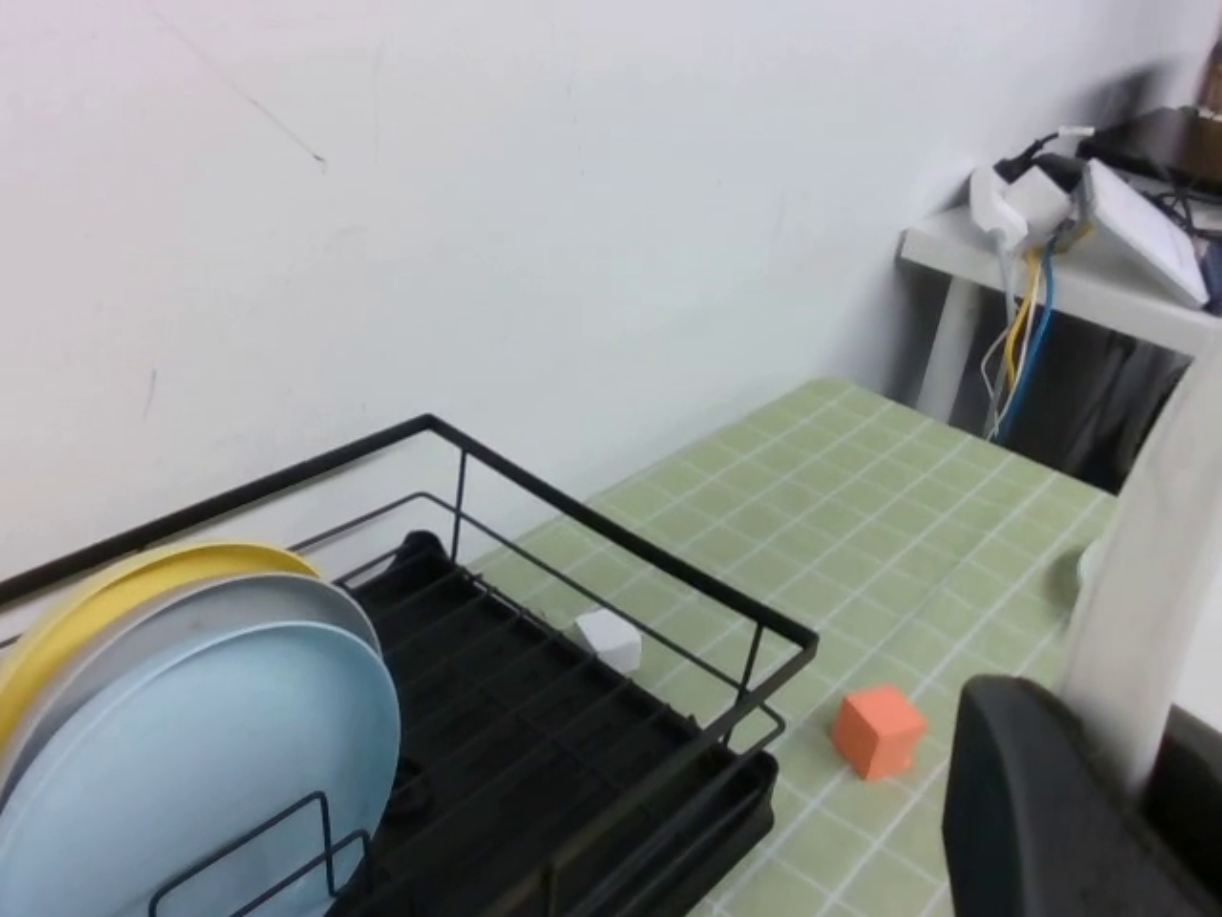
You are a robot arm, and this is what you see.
Input: Which way along the image's horizontal axis does the small white cube at (600, 629) need to go to meet the yellow-rimmed plate at (142, 577)? Reply with left or right.
Output: left
Input: Horizontal direction for moving the rack at (558, 791) to the yellow-rimmed plate at (142, 577)? (left/right)
Output: left
Input: Is the 0.1 metres finger gap too small to fit the orange cube at (875, 730)? Write 1 for yes and 0 for no.
Output: 0
